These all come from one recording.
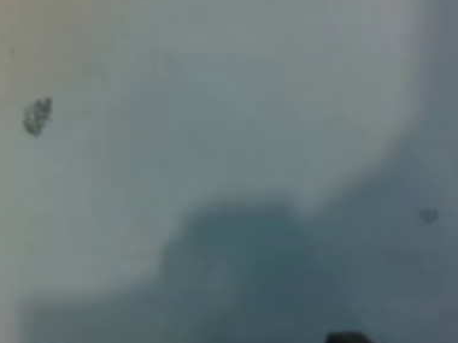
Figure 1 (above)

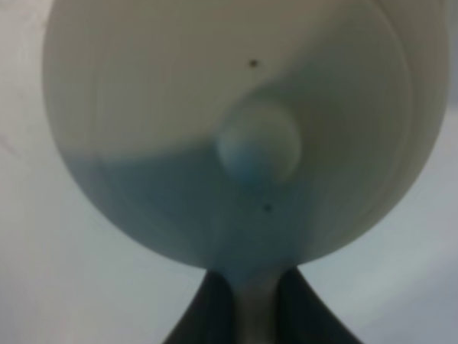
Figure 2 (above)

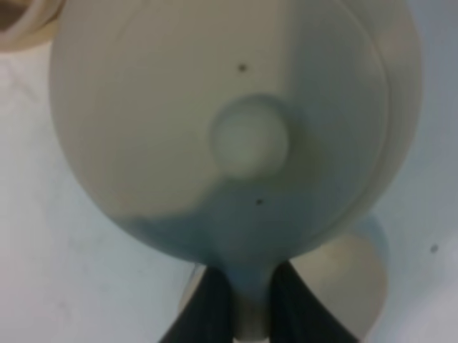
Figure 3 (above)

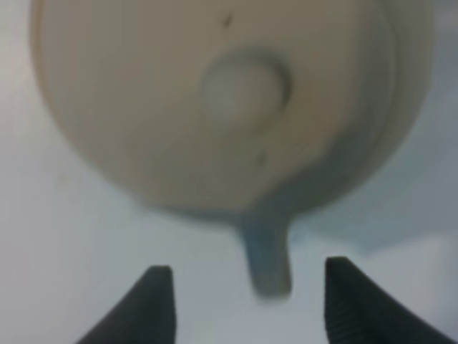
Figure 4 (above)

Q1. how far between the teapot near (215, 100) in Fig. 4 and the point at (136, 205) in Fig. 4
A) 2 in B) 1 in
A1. A

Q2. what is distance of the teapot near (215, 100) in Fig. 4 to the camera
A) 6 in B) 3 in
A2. A

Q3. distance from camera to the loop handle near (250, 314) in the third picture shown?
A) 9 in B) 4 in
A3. B

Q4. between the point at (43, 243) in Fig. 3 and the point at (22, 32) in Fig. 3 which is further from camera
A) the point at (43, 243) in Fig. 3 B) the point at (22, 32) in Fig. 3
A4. A

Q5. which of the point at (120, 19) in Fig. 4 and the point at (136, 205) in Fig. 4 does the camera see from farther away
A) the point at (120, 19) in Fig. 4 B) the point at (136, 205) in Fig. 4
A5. B

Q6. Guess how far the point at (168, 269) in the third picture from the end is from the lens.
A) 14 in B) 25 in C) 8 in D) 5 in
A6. C

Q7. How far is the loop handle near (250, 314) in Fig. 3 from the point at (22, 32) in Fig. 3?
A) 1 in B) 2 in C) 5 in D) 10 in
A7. C

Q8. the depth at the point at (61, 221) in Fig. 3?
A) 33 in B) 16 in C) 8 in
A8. C

